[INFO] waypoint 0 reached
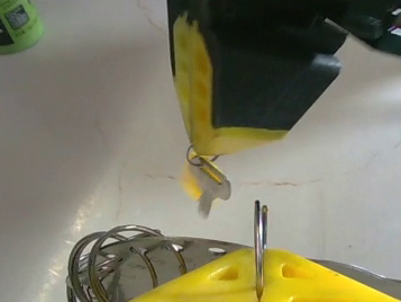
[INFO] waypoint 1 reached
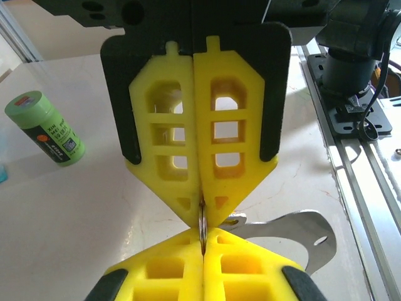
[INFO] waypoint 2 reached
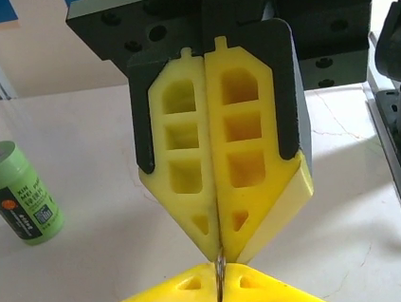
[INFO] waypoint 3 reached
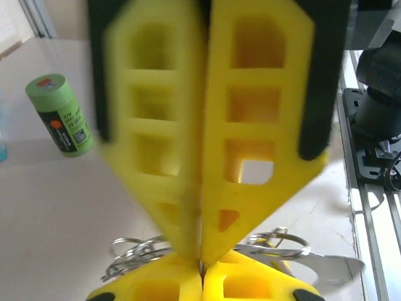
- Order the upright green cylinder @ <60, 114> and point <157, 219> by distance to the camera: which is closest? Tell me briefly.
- It looks like point <157, 219> is nearer.
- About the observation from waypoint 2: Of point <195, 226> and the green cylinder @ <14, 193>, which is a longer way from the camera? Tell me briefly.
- That would be the green cylinder @ <14, 193>.
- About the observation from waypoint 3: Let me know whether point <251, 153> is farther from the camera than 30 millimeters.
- yep
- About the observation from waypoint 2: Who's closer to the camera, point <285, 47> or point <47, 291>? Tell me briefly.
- Point <285, 47> is closest.
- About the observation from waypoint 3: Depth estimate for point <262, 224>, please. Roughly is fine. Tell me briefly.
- Roughly 319 millimeters.
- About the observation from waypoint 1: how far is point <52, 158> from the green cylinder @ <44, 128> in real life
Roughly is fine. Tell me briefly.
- The distance is about 60 millimeters.
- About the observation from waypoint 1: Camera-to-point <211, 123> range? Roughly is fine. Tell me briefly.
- It's about 75 millimeters away.
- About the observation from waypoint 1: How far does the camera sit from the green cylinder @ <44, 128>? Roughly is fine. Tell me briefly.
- Depth: 323 millimeters.
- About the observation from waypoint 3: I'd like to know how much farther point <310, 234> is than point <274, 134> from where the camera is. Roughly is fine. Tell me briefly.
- Point <310, 234> sits 251 millimeters further back.
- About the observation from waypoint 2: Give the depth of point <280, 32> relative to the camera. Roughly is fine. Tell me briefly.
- Point <280, 32> sits about 102 millimeters away.
